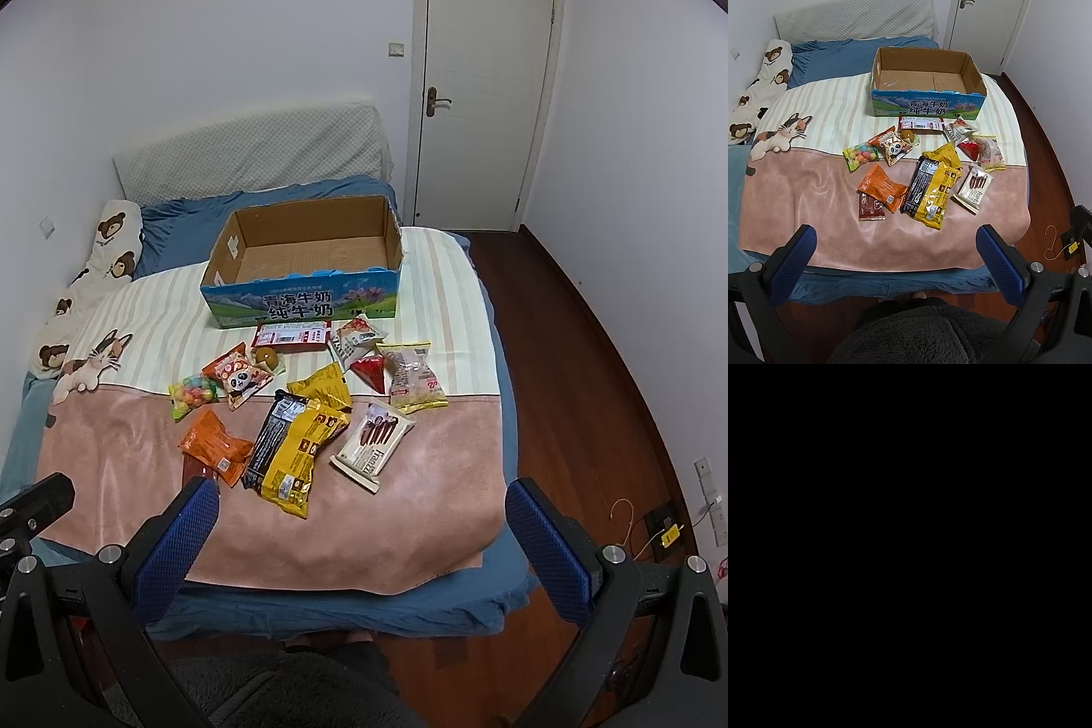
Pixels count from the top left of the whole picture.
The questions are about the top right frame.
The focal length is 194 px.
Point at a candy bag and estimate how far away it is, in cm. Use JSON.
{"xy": [860, 155], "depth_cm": 57.7}
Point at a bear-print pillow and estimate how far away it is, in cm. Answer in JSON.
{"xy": [762, 87], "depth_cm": 102.1}
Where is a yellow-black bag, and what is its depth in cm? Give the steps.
Pixel: (930, 194)
Edge pixels: (919, 221), (942, 161)
Size in pixels = √((942 − 919)² + (221 − 161)²) = 64 px
True size ≈ 18.9 cm
Distance from the camera = focal length × true size ÷ size in pixels = 194 × 18.9 ÷ 64 = 57.3 cm
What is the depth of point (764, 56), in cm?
109.3
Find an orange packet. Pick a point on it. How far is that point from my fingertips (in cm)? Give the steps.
Where the fingertips would meet: at (893, 220), depth ≈ 13.1 cm
Orange packet: at (882, 188), depth ≈ 53.1 cm
Forward = object depth − fingertip depth = 53.1 − 13.1 = 40.0 cm
Right of the fingertips ≈ -3.2 cm
Down from the fingertips ≈ 1.5 cm
Straight-line distance = √(forward² + right² + down²) = √(40.0² + (-3.2)² + 1.5²) = 40.2 cm
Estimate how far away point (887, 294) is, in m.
0.69
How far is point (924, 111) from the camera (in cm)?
60.6
